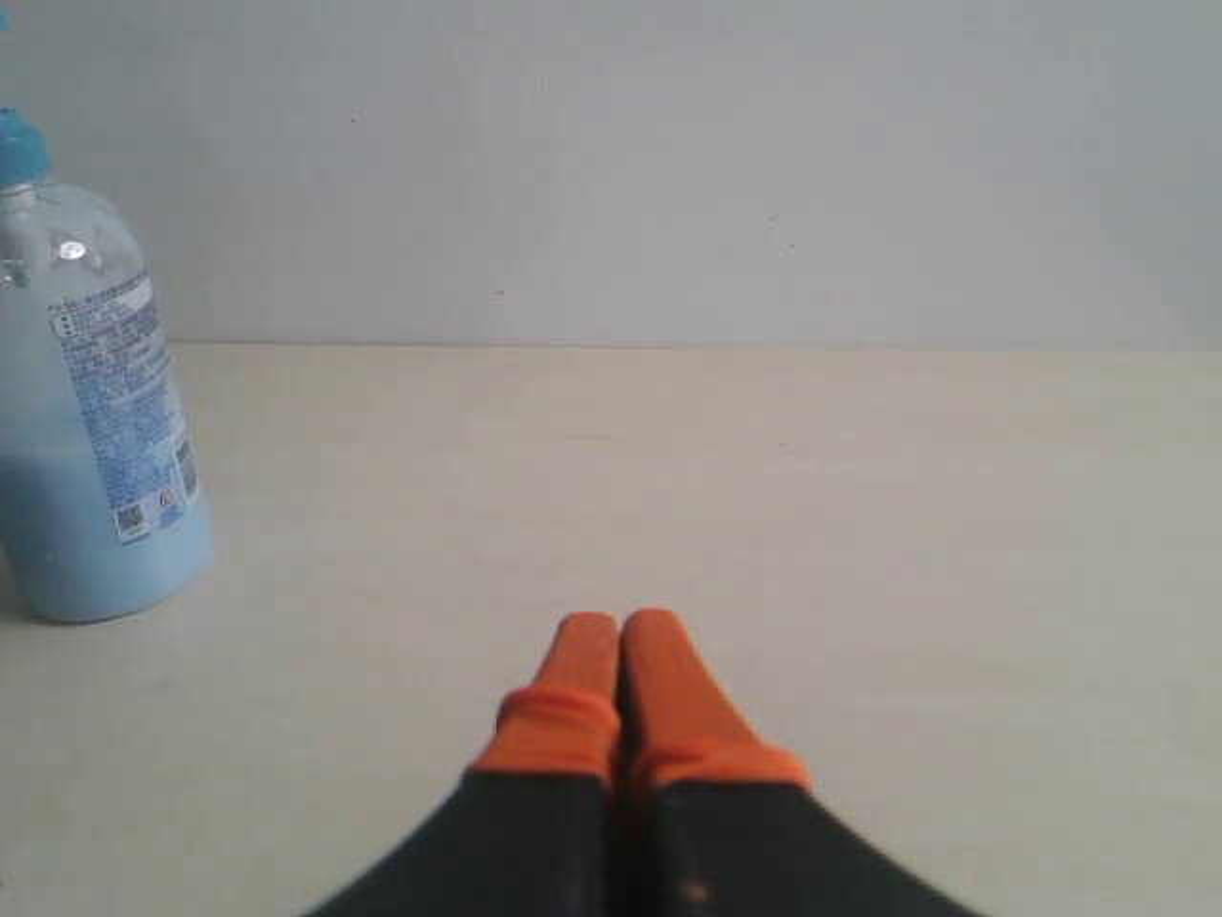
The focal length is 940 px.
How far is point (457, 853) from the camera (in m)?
0.07
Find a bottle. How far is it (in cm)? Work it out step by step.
Pixel: (104, 511)
Opposite edges: (105, 201), (105, 618)
Size in the image = 618 - 201 = 417 px
Actual size: about 18.5 cm
Distance from the camera = focal length * actual size / size in the image = 940 * 18.5 / 417 = 41.7 cm
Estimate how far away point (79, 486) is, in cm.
40.1
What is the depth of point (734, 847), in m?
0.07
